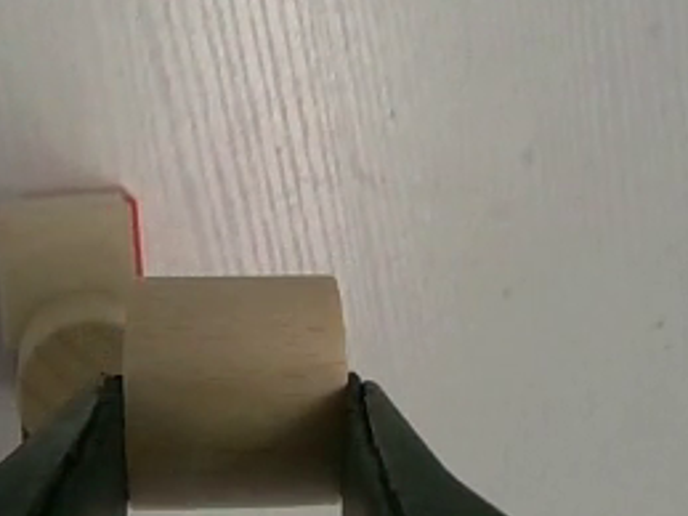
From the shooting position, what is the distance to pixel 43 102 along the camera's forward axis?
27.4cm

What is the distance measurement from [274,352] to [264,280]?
0.017 metres

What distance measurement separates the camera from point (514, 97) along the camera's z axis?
30.9 cm

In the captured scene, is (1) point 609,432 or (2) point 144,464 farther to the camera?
(1) point 609,432

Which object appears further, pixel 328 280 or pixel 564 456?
pixel 564 456

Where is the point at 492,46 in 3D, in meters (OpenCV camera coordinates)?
(0.043, -0.061, 0.305)

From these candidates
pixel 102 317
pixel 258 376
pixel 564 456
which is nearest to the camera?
pixel 258 376

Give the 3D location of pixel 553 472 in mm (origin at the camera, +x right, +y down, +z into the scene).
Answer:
(66, 68, 332)

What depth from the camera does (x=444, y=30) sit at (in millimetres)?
300

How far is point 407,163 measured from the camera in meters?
0.304

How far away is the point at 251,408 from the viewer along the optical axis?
0.475ft

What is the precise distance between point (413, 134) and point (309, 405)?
16.8 centimetres

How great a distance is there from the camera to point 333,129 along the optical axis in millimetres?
296

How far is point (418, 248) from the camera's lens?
0.309m

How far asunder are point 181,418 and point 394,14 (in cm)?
18.1

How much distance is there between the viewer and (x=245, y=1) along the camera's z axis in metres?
0.284

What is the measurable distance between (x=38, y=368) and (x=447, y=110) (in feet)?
0.471

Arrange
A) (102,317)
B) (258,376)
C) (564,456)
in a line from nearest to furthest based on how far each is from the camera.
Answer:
(258,376) < (102,317) < (564,456)

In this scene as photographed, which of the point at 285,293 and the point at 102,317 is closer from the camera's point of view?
the point at 285,293

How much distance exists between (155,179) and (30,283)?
70 mm

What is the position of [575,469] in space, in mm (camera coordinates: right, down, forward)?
(73, 67, 334)

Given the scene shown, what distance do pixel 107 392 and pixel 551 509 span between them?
0.231 meters

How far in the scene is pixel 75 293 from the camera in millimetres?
224
